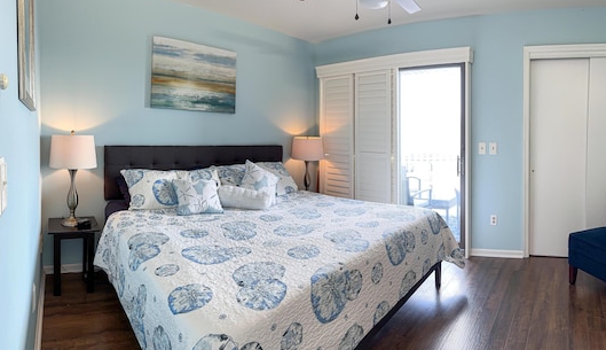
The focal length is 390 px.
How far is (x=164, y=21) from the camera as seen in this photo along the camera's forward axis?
3.64 meters

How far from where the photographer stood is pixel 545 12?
3524mm

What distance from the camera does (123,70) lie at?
3.50m

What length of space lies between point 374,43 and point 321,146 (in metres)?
1.35

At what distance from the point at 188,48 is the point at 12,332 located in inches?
120

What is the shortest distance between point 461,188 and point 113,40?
11.7 ft

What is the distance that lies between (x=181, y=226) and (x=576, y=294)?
3005 mm

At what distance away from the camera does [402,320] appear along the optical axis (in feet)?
8.50

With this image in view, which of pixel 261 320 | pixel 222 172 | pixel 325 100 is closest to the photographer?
pixel 261 320

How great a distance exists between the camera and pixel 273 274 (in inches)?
67.9

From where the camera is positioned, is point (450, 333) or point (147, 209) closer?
point (450, 333)

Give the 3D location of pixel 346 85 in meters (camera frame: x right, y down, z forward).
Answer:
(0.53, -1.08, 4.61)

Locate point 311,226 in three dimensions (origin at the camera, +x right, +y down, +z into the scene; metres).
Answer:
(0.06, 0.34, 2.56)

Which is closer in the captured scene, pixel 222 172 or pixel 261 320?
pixel 261 320

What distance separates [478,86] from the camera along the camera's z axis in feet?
12.6

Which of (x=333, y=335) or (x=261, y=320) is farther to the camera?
(x=333, y=335)

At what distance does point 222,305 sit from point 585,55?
12.8ft

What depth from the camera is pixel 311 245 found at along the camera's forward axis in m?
2.14

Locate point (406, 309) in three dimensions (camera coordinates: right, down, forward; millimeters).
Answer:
(744, 960, 2757)

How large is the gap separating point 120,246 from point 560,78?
4060mm

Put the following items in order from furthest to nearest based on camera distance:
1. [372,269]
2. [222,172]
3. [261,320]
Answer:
[222,172] → [372,269] → [261,320]

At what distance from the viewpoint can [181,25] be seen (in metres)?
3.74

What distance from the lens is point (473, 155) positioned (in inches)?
154
